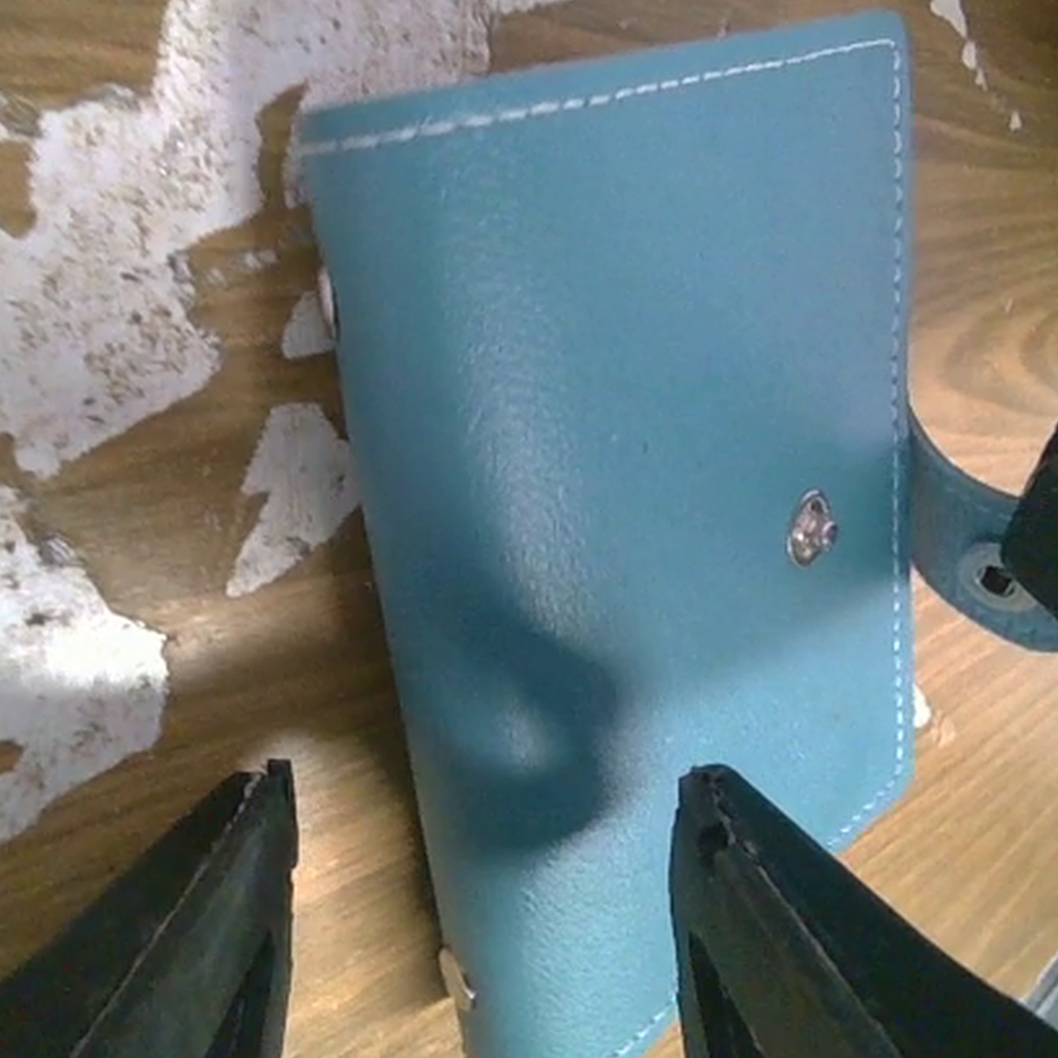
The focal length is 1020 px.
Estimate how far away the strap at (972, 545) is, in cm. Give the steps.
Actual size ≈ 3.0 cm
Edges: (919, 422), (1014, 644)
Size in the image = √((1014 − 919)² + (644 − 422)²) = 241 px
Distance = focal length × actual size ÷ size in the image = 1020 × 3.0 ÷ 241 = 12.7 cm
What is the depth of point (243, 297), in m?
0.09
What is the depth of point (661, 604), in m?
0.10
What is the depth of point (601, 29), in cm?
10.9
